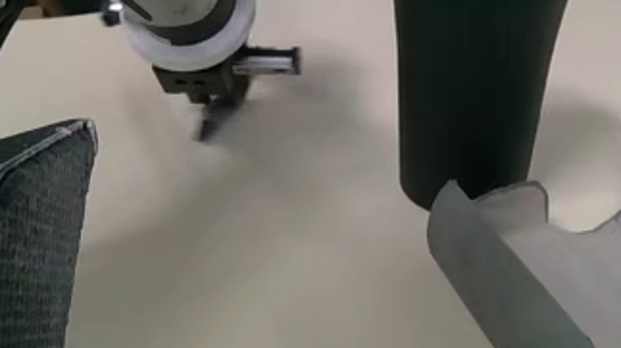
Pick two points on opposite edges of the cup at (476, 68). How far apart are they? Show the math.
Physical span ≈ 6.5 cm
Opposite edges: (398, 73), (549, 64)
Span in the image = √((549 − 398)² + (73 − 64)²) = 151 px
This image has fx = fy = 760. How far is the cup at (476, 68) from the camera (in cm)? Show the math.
Distance = focal length × physical span / span in the image = 760 × 6.5 / 151 = 32.7 cm
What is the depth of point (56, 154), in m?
0.087
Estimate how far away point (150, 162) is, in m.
0.395
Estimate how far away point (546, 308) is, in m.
0.243
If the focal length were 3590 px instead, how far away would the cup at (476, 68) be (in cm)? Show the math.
Distance = focal length × physical span / span in the image = 3590 × 6.5 / 151 = 154.5 cm
